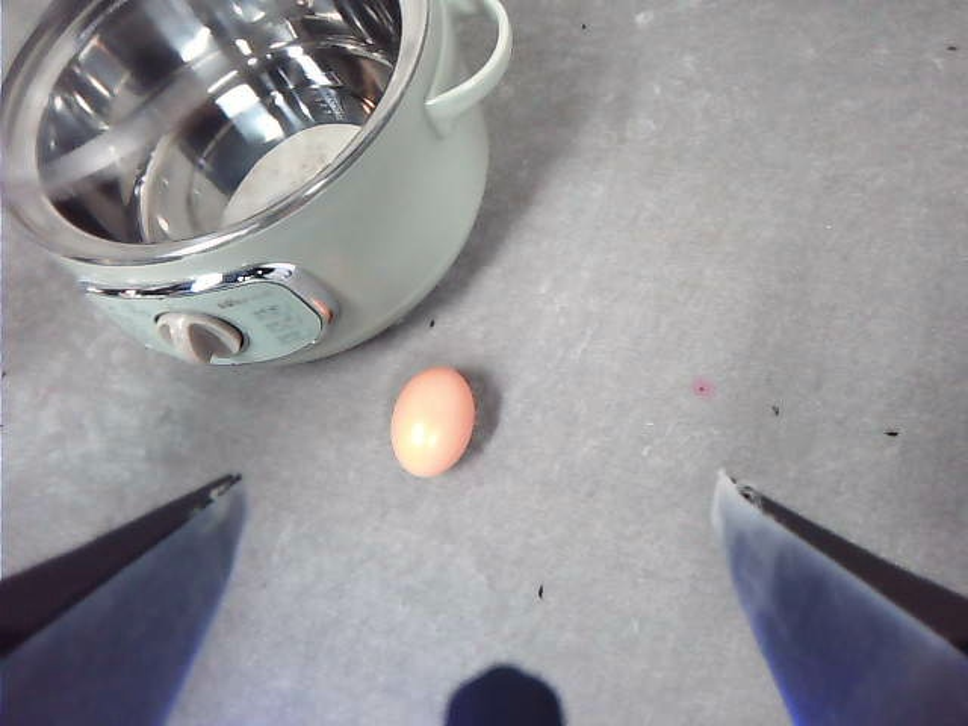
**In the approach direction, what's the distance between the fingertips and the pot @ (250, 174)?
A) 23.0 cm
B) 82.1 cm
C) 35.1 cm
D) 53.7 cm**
C

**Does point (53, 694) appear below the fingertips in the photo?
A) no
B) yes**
B

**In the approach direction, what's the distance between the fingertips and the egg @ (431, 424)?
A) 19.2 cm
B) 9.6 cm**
A

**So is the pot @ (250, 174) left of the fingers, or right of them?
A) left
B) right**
A

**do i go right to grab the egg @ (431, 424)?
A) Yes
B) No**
B

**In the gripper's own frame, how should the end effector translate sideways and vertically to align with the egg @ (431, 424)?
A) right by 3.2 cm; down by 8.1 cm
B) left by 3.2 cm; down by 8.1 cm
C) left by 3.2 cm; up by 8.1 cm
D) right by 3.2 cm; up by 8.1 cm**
B

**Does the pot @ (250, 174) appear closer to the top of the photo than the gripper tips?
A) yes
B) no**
A

